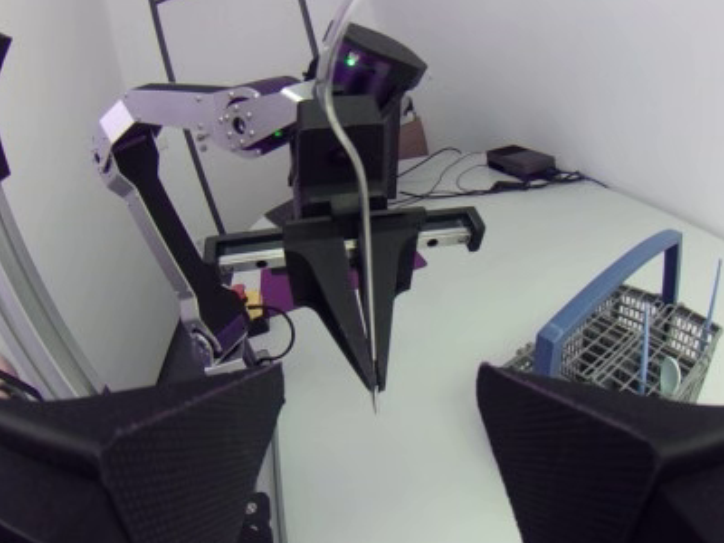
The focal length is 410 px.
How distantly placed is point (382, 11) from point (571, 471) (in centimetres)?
279.0

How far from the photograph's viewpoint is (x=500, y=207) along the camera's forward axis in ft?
3.258

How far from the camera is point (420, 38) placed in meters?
1.865

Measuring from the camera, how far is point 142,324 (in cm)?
199.1

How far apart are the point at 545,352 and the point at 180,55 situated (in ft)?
9.853

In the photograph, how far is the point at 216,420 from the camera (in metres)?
0.073

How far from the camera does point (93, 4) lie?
186.9cm

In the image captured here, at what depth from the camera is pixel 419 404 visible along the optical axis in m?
0.498

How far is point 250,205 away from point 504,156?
84.08 inches

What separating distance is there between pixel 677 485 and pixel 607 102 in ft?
3.488

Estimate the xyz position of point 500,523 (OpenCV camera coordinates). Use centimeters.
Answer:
(12.8, 24.1, 32.2)

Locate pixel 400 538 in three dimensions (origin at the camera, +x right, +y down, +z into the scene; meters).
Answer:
(0.034, 0.260, 0.339)

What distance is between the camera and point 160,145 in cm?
258.5

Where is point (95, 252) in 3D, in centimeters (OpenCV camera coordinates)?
(-130.5, -8.8, 170.4)

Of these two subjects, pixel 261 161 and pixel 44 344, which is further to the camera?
pixel 261 161

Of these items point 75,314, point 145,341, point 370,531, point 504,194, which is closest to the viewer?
point 370,531

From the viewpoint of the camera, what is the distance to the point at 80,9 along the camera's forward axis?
1.706 meters

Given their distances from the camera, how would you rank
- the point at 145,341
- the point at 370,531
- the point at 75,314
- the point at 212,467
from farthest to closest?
the point at 145,341
the point at 75,314
the point at 370,531
the point at 212,467

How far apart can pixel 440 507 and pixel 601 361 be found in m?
0.212

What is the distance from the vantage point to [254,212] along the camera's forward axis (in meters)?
2.934

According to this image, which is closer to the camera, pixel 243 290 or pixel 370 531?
pixel 370 531

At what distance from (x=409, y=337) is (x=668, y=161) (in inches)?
27.09
